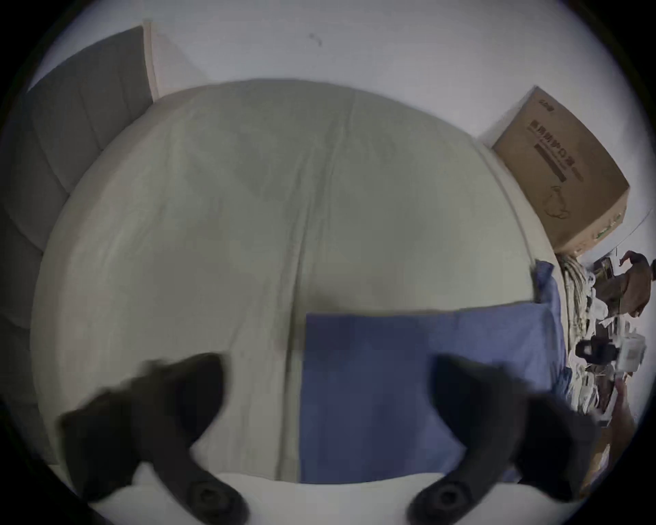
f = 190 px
distance from camera to the point at x=371, y=106?
About 39.9 cm

Depth of the point at x=233, y=253 from the viewer?
About 16.2 cm

Depth of the point at x=336, y=217 from the viewer?
About 20.1 cm

Taking depth into account, what's the distance between the point at x=295, y=183 and the point at x=268, y=123?
About 17.3 cm

